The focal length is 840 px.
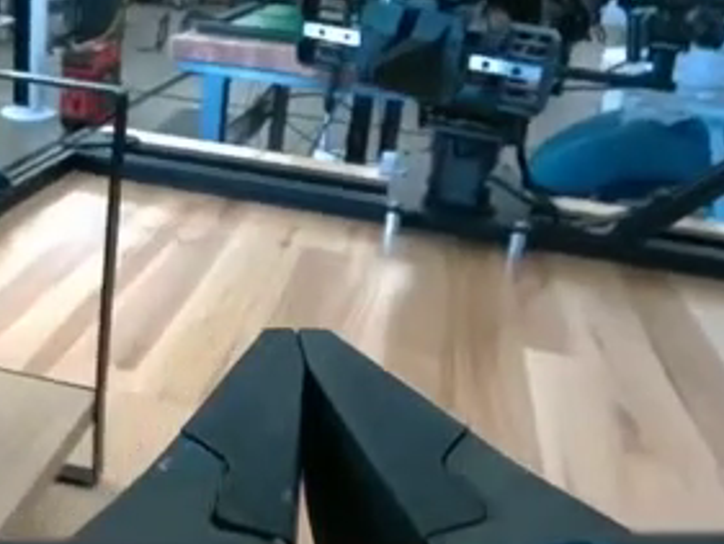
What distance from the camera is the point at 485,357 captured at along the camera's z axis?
1.818 feet

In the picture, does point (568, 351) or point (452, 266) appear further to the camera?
point (452, 266)

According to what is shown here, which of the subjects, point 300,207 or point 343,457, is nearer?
point 343,457

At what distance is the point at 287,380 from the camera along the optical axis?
8.8cm

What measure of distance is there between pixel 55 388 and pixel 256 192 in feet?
1.451

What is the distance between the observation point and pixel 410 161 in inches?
33.58

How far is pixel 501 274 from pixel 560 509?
63.7cm

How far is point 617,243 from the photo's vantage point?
756 millimetres

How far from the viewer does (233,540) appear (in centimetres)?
5.5

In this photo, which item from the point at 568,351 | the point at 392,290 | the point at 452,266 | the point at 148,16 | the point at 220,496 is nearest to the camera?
the point at 220,496

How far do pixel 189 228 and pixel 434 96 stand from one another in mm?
243

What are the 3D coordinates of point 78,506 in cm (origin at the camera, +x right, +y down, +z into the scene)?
(-12.4, 10.3, 35.5)

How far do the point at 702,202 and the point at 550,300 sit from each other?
6.79 inches

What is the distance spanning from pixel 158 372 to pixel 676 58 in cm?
164.3

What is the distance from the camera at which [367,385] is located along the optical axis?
0.088 m

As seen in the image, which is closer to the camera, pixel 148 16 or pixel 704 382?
pixel 704 382

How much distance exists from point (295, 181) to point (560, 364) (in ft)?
1.144

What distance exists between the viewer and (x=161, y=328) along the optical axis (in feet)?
1.701

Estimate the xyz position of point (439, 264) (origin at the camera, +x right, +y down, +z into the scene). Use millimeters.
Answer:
(59, -7, 694)

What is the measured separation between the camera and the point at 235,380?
8.7cm

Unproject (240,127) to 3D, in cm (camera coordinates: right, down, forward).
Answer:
(-31.8, -37.6, 214.3)

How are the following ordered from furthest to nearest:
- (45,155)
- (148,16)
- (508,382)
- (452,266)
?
(148,16)
(45,155)
(452,266)
(508,382)

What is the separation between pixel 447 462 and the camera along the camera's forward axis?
0.236 feet
